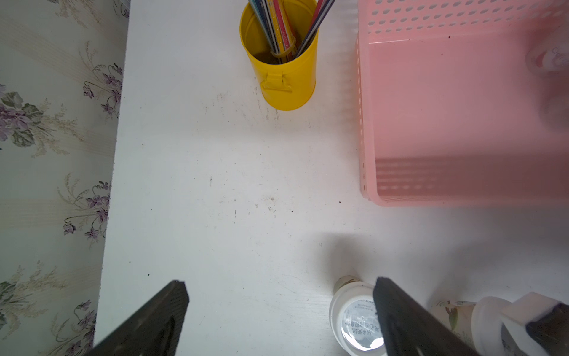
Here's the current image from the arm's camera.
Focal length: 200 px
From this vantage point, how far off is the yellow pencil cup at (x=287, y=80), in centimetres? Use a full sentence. The camera is separated from the yellow pencil cup at (x=287, y=80) by 23.9 cm.
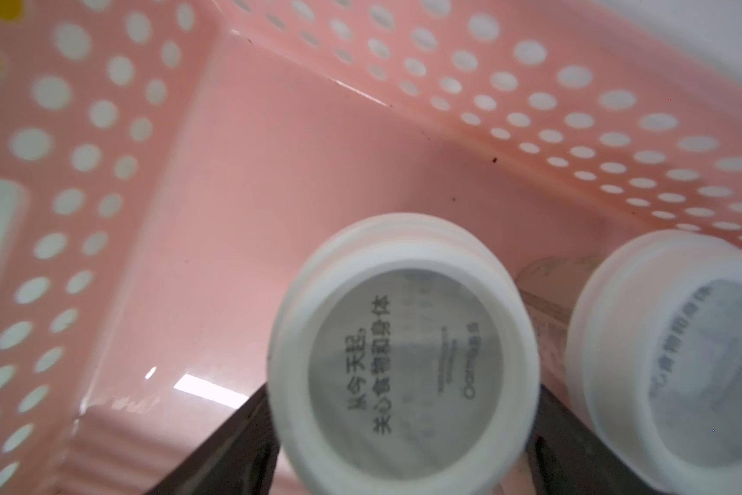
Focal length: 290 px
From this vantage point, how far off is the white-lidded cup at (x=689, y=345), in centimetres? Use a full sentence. The camera is separated from the white-lidded cup at (x=689, y=345) by 8.4 cm.
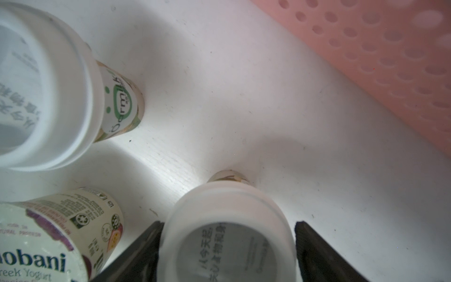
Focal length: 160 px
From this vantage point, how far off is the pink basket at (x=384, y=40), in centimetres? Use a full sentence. The camera is separated from the pink basket at (x=384, y=40) by 9.0 cm.
